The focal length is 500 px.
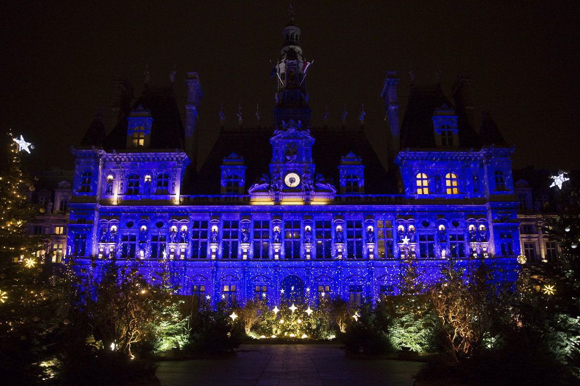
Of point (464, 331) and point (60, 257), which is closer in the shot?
point (464, 331)

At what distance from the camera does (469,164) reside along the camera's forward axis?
44.7 metres

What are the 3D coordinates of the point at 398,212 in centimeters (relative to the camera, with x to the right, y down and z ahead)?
(946, 170, 4334)

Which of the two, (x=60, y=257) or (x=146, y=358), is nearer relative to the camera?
(x=146, y=358)

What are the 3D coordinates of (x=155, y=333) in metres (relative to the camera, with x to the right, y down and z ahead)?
(-6.08, 6.36, 22.62)

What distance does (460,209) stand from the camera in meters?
43.3

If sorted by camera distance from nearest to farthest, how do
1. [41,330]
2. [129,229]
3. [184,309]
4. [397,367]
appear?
[41,330]
[397,367]
[184,309]
[129,229]

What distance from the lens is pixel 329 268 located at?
42.0 m

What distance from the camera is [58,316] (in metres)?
19.1

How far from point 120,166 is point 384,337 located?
30.4m

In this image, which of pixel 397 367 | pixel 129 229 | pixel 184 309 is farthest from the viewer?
pixel 129 229

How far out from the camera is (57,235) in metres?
46.7

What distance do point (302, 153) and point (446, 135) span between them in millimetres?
13395

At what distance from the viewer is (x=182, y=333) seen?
80.6 ft

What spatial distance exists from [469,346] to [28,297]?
14.8 meters

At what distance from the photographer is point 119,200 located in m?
44.0

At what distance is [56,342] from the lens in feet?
50.2

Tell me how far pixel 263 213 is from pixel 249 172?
19.7ft

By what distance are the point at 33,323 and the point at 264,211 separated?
28.7 metres

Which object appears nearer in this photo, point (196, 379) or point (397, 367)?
point (196, 379)

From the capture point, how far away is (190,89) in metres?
51.0

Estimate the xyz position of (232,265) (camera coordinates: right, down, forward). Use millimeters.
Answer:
(-4865, 6087, 42062)

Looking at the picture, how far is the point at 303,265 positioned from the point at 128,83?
2710 cm
